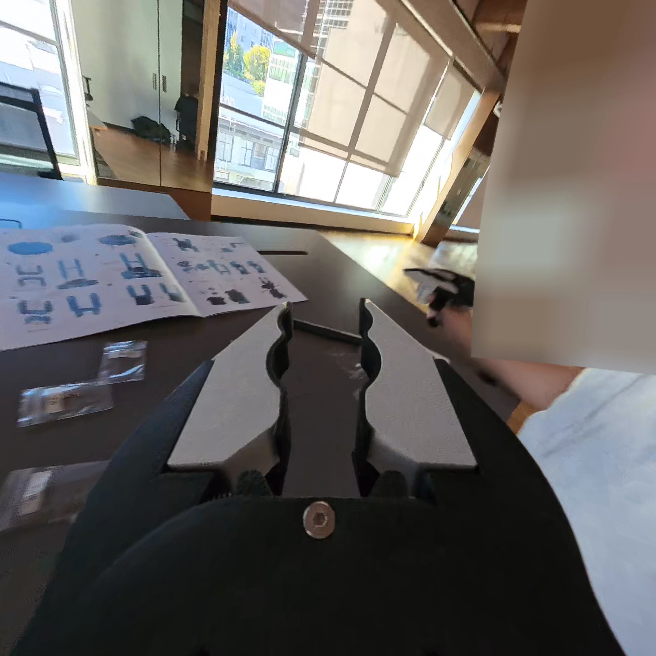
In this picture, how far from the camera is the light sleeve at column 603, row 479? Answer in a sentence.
The light sleeve at column 603, row 479 sits 21.6 cm from the camera.
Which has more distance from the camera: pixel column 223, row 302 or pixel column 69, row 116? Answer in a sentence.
Of the pair pixel column 69, row 116 and pixel column 223, row 302, the one farther out is pixel column 69, row 116.
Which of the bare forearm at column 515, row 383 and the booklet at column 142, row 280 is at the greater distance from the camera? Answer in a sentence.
Between the bare forearm at column 515, row 383 and the booklet at column 142, row 280, the more distant from the lens is the bare forearm.
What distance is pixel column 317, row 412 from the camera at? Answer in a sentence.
The camera's distance to pixel column 317, row 412 comes out to 34.9 cm.
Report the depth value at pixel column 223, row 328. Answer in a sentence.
The distance from the camera to pixel column 223, row 328 is 41.4 cm.
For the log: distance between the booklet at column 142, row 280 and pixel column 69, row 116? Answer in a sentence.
A straight line from the booklet at column 142, row 280 to pixel column 69, row 116 would be 334.8 cm long.
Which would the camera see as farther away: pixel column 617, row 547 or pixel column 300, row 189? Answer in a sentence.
Looking at pixel column 617, row 547 and pixel column 300, row 189, the one further back is pixel column 300, row 189.
